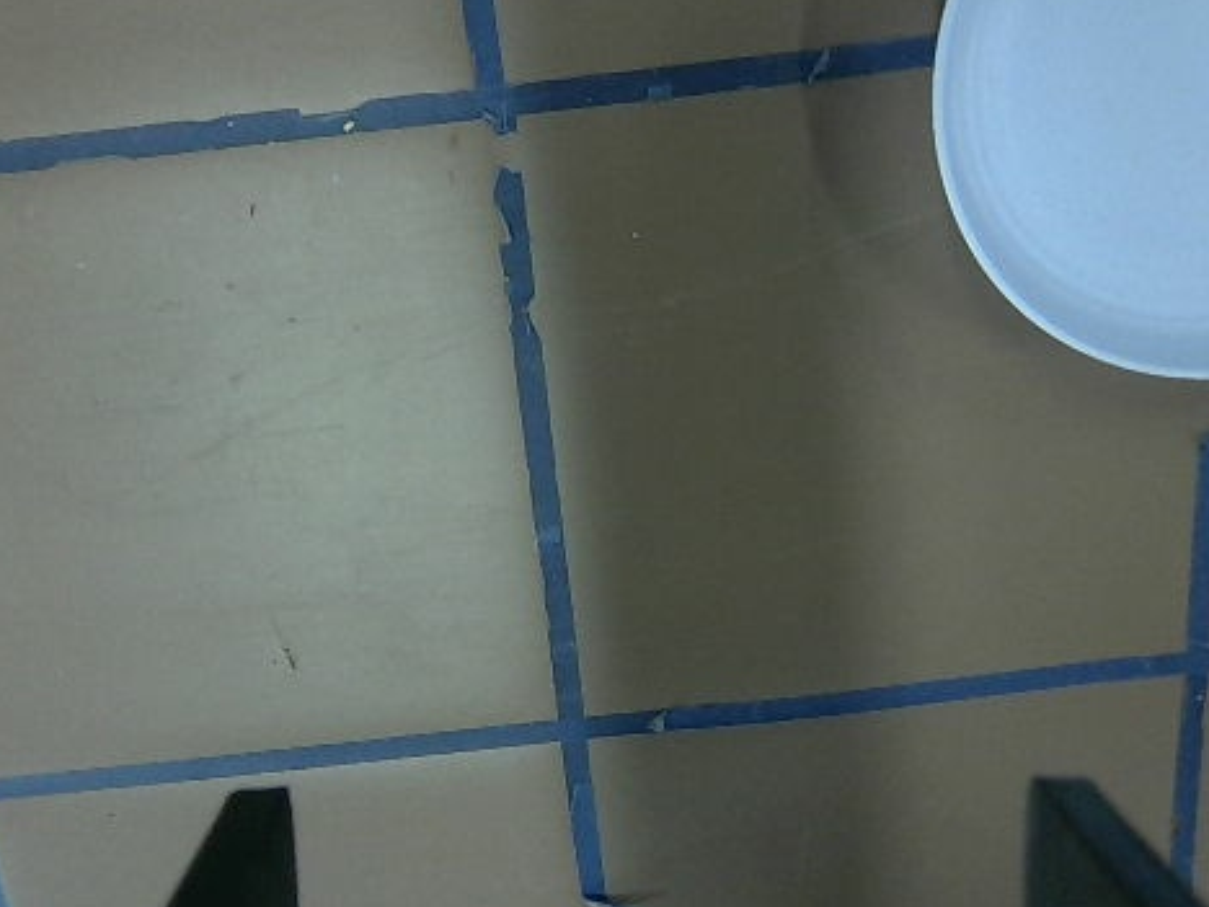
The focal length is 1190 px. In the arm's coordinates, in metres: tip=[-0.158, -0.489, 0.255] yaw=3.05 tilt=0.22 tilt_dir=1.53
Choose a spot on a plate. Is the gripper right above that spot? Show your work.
Plate: at (1156, 55)
Where the gripper would land: (583, 304)
Offset right in the image: about 0.185 m
Offset up in the image: about 0.080 m
Image right, in the arm's axes = (cos(yaw), sin(yaw)) = (cos(3.05), sin(3.05)) = (-0.996, 0.091)
Image up, in the arm's axes = (-sin(yaw), cos(yaw)) = (-0.091, -0.996)
Move = offset right * image right + offset up * image up = 0.185 * (-0.996, 0.091) + 0.080 * (-0.091, -0.996) = (-0.192, -0.063) m
Goal = tip + move = (-0.158, -0.489) + (-0.192, -0.063) = (-0.350, -0.552) m
Distance to move = sqrt((-0.192)^2 + (-0.063)^2) = 0.202 m
Lined up (within 0.02 m)? 0.202 >= 0.02, so no
